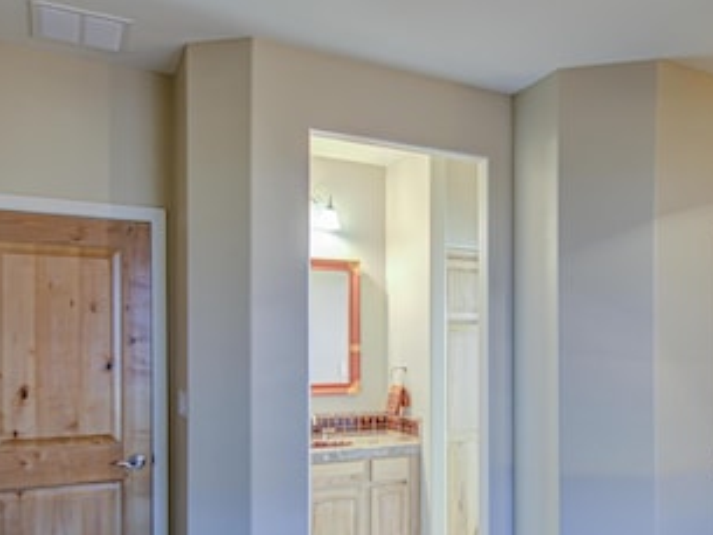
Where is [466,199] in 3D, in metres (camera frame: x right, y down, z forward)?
(0.72, -0.44, 4.70)

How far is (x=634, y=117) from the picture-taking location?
3.26 metres

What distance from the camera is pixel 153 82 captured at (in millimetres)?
3814

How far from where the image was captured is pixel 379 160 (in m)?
5.16

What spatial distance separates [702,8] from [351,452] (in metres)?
3.06

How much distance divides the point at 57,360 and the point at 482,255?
6.65 feet

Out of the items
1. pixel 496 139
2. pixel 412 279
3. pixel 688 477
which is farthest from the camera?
pixel 412 279

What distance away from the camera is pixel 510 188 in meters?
3.76

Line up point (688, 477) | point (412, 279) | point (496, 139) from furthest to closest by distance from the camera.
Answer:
point (412, 279), point (496, 139), point (688, 477)

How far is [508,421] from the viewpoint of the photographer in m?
3.62

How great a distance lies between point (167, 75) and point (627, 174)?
227cm

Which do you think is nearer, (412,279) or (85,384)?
(85,384)

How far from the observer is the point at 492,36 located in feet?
10.1

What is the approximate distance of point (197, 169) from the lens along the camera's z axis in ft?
11.0

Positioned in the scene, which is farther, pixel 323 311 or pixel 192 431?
pixel 323 311

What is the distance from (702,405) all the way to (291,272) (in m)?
2.01

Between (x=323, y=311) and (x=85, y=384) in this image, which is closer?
(x=85, y=384)

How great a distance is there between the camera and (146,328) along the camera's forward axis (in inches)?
146

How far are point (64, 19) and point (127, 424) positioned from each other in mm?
1769

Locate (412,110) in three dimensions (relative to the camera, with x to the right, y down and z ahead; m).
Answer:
(0.29, -0.76, 3.60)

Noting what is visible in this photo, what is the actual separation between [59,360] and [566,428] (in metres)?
2.34

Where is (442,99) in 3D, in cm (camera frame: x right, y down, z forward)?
(44, -84, 366)

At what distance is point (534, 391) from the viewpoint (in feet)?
11.4
